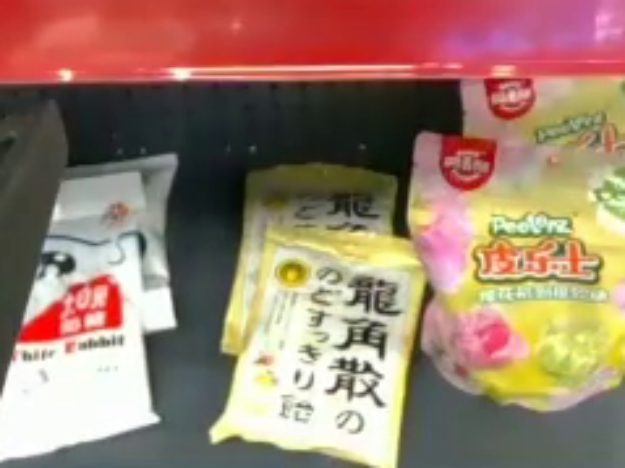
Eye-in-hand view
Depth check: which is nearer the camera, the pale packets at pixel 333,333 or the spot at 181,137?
the pale packets at pixel 333,333
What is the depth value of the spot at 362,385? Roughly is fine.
654 mm
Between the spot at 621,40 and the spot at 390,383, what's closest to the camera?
the spot at 621,40
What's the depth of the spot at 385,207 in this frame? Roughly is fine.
767 mm
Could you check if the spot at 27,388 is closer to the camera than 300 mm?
nope
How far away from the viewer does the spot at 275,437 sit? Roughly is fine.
630 mm
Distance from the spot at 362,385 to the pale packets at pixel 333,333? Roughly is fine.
50 mm
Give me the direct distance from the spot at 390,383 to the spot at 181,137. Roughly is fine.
299 mm
